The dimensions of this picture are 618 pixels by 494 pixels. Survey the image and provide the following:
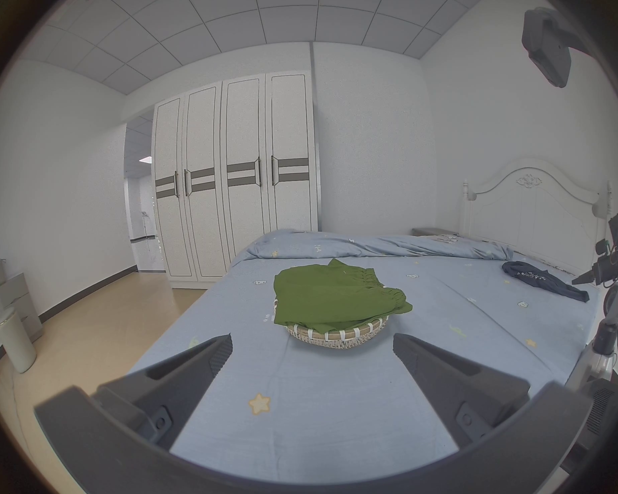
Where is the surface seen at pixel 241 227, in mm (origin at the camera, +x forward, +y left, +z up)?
(1423, 579, 172)

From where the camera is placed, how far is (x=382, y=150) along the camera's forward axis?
1782 millimetres

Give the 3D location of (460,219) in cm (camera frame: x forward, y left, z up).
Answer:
(147.8, -161.1, 29.7)

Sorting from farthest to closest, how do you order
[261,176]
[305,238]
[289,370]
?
[261,176] → [305,238] → [289,370]

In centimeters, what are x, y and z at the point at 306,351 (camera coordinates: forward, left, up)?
(31.8, 0.4, -21.1)

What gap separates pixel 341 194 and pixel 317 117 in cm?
93.0

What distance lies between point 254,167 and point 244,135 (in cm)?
30.4

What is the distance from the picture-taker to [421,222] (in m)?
1.967

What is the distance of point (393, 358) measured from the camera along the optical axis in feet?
0.910

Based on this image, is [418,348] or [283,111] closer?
[418,348]

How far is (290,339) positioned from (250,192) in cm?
127.9

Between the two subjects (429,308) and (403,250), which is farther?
(403,250)

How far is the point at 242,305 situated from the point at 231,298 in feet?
0.223

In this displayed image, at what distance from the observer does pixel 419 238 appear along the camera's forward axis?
0.960 m

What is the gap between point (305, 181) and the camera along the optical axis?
1.356 metres

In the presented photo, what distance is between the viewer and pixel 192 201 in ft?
4.423

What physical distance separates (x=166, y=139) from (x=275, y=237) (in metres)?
1.461

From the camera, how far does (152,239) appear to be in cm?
209.2

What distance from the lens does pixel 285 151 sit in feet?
4.245

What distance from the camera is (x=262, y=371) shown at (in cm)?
26.6

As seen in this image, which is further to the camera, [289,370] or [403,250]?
[403,250]

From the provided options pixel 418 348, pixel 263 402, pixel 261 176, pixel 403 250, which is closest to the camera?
pixel 418 348

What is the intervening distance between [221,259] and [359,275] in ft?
4.611
